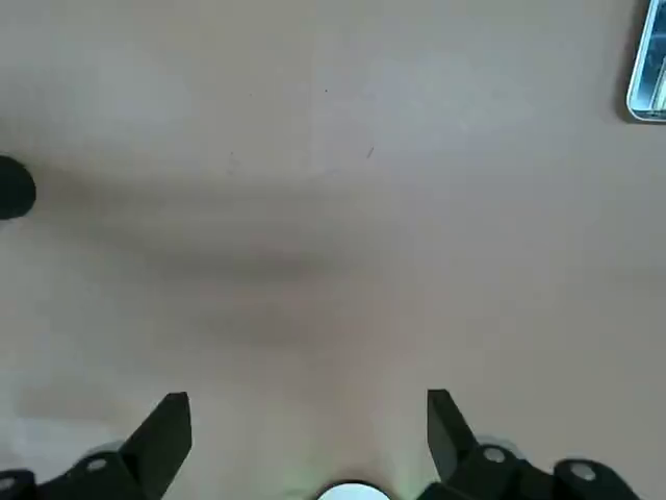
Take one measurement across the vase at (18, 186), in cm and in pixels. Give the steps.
Physical span ~ 8.0 cm
Endpoints: (18, 161), (18, 217)
Apparent span = 217 - 161 = 56 px
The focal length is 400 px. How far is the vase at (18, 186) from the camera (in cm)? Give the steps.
Depth = focal length * physical span / apparent span = 400 * 8.0 / 56 = 57.1 cm
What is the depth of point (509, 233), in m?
0.559
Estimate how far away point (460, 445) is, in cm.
10.7
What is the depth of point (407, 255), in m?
0.579
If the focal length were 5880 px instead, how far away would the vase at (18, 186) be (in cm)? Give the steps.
Depth = focal length * physical span / apparent span = 5880 * 8.0 / 56 = 840.0 cm
